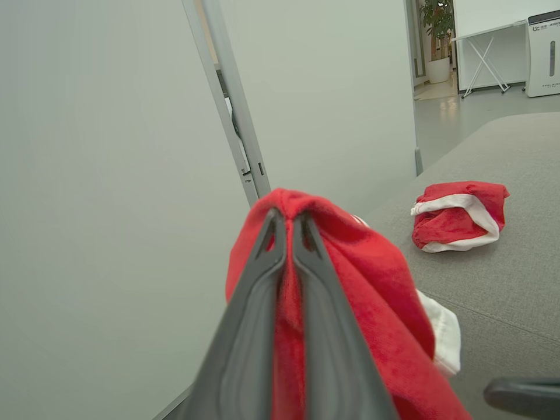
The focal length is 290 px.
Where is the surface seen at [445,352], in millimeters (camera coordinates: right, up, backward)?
(94, -81, -162)

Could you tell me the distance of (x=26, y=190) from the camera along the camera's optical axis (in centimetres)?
44.2

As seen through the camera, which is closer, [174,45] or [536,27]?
[174,45]

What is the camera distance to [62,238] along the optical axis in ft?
1.58

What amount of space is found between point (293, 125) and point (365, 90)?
0.40m

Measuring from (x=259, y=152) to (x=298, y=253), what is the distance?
27.13 inches

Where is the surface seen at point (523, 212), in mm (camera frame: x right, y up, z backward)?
(424, -4, -487)

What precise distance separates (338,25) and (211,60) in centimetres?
50.3

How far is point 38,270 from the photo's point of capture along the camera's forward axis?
464 millimetres

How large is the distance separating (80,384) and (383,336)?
662mm

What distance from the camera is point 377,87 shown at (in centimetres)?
108.2

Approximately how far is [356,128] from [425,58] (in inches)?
172.60

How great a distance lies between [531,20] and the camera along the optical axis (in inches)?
95.10

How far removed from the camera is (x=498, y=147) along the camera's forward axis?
76.4cm

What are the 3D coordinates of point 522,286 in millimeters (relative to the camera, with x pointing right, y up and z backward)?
(322, -102, -373)

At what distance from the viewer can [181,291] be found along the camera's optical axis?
2.117ft

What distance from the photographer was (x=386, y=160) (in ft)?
3.90

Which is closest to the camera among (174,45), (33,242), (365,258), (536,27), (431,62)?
(365,258)

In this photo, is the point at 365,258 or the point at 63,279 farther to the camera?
the point at 63,279

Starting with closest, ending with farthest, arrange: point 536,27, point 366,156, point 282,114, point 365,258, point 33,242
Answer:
point 365,258
point 33,242
point 282,114
point 366,156
point 536,27

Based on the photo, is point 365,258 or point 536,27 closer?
point 365,258

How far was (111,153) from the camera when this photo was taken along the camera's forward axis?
520 millimetres

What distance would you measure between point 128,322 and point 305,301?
2.043 ft
